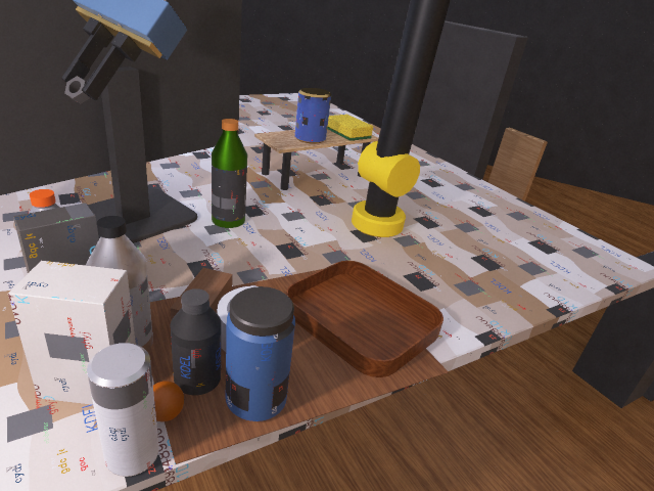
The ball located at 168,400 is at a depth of 0.486 metres.
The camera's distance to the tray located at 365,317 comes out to 0.705 metres.
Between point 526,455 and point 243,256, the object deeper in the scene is point 526,455.
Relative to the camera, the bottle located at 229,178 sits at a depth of 0.839 metres.
